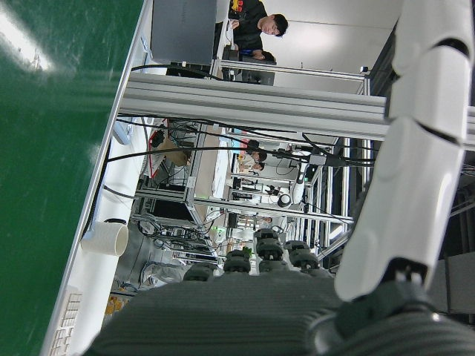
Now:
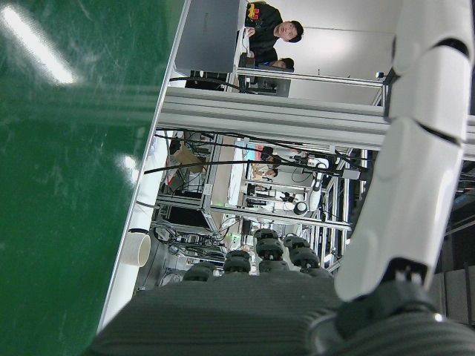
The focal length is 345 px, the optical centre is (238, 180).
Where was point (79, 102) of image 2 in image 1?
[27, 80]
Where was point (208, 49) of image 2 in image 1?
[187, 39]
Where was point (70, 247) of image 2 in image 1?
[21, 222]
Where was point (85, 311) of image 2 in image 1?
[41, 287]
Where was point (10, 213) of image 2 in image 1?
out of view
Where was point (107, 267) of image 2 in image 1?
[66, 246]
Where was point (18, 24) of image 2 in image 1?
out of view
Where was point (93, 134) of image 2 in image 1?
[44, 113]
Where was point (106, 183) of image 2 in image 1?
[61, 162]
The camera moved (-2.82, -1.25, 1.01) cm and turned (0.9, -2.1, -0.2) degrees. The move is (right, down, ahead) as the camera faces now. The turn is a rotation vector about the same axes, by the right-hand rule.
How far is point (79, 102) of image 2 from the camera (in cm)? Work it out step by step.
Match in image 1: (27, 80)
Lens distortion: small
With the camera's turn undone = (27, 80) rotated by (-0.9, 2.1, 0.2) degrees = (45, 87)
Parallax in x = 45 - 79 = -34 px
Pixels from centre = 45 - 238 = -193 px
Depth = (focal length * move right - pixels from centre * move ahead) / parallax = (345 * (-2.82) - (-193) * 1.01) / (-34) = (-972.9 - (-194.93)) / (-34) = -777.97 / (-34) = 22.9 cm
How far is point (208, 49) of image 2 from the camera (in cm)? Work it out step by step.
Match in image 1: (187, 39)
Lens distortion: small
With the camera's turn undone = (187, 39) rotated by (-0.9, 2.1, 0.2) degrees = (201, 46)
Parallax in x = 201 - 208 = -7 px, too small to triangulate
Depth ~ 120.8 cm
